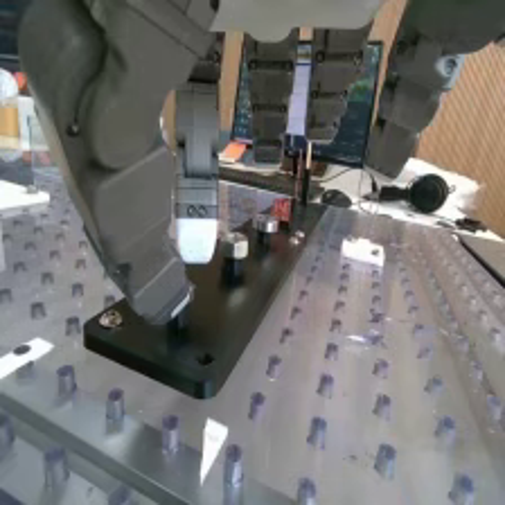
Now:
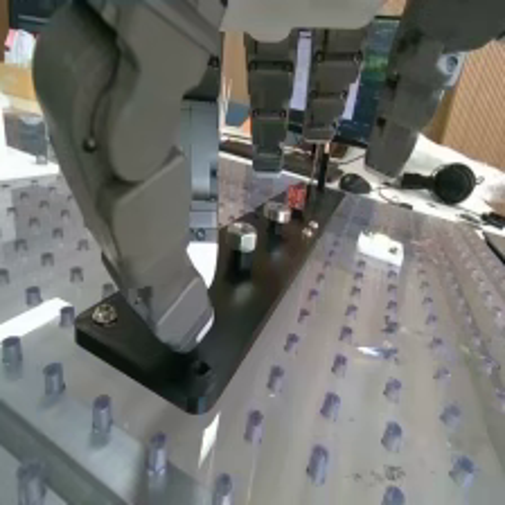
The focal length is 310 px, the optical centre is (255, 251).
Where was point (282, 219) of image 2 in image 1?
[271, 229]
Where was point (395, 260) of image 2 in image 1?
[377, 261]
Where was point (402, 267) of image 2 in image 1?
[384, 266]
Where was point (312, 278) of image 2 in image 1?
[301, 281]
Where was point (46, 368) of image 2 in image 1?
[58, 370]
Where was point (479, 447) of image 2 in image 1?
[458, 409]
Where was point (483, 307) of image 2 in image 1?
[459, 297]
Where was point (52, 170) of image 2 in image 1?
[43, 198]
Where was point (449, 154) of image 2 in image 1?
[424, 167]
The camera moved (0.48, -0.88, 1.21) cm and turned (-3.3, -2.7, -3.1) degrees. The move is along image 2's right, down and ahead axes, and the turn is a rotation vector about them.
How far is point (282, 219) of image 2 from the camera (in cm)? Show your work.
Same point in image 1: (271, 229)
Lens distortion: small, but non-square pixels can throw off triangulation
Depth ≈ 25.1 cm
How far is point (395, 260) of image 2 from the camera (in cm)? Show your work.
Same point in image 1: (377, 261)
Lens distortion: small
Corrected for the turn = (377, 261) rotated by (3.3, 2.7, 3.1) degrees = (394, 250)
Parallax in y = 250 − 260 = -10 px
Pixels from centre = 250 − 251 = -1 px
Depth = (focal length × move down − pixels from centre × move ahead) / parallax = (310 × (-0.88) − (-1) × 1.21) / (-10) = (-272.8 − (-1.21)) / (-10) = -271.59 / (-10) = 27.2 cm
